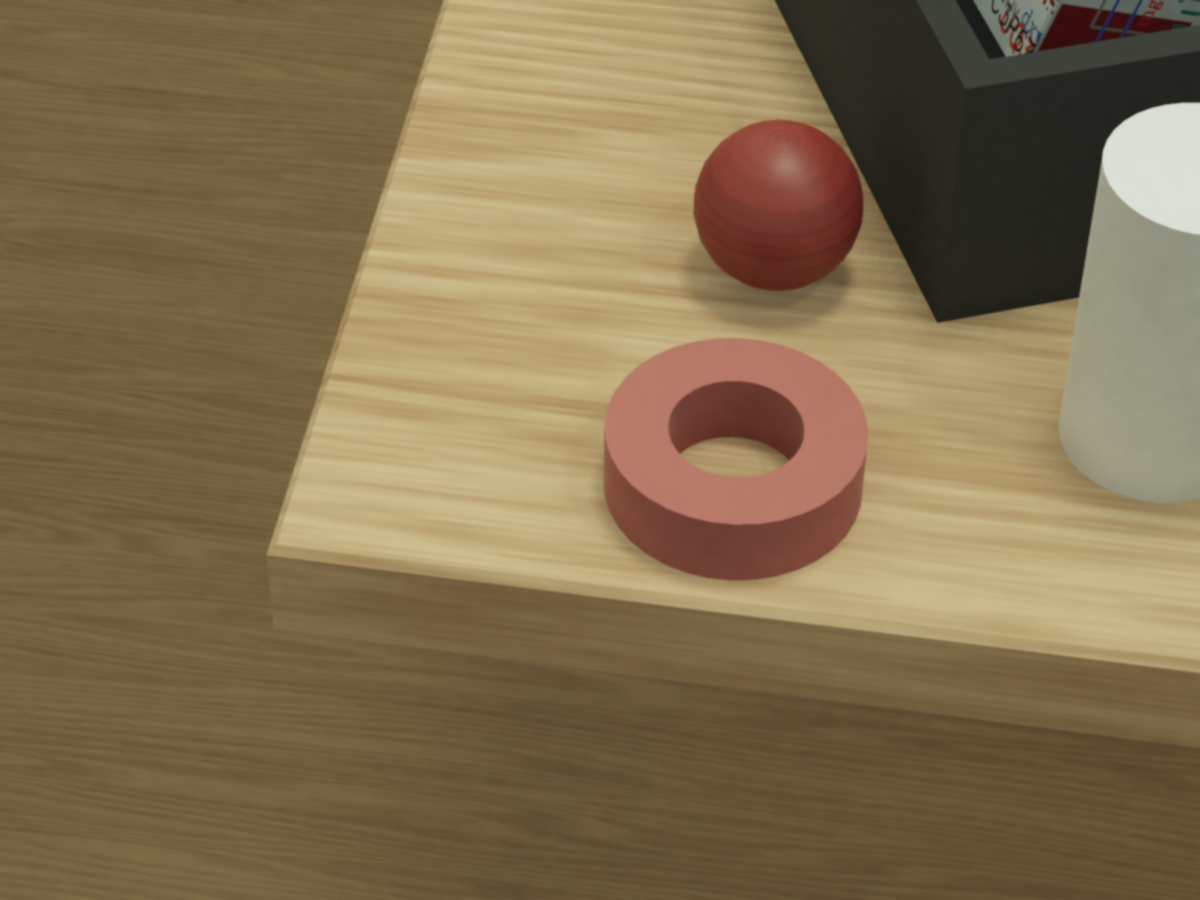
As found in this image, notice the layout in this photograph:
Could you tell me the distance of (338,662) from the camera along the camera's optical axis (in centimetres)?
153.6

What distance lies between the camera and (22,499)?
1.61 m

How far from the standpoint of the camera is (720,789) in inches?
58.36

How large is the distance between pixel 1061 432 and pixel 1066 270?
51 millimetres

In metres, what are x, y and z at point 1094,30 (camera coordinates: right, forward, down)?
(0.127, 0.793, -0.108)

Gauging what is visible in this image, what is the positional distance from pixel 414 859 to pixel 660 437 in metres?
0.76

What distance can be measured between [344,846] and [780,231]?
759mm

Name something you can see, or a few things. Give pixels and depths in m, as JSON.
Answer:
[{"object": "ball", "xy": [778, 205], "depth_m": 0.754}]

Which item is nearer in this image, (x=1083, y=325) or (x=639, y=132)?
(x=1083, y=325)

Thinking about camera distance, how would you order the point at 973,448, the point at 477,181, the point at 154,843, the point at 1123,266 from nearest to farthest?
the point at 1123,266 → the point at 973,448 → the point at 477,181 → the point at 154,843

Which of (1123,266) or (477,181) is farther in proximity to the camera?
(477,181)

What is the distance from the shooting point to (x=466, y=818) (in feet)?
4.82

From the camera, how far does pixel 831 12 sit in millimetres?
818

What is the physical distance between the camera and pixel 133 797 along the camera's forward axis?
4.838 ft

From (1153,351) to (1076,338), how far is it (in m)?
0.03

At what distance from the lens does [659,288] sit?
785 millimetres

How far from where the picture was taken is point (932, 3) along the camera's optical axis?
0.75 m

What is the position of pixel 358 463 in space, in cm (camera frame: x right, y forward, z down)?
(-5.8, 74.0, 0.3)
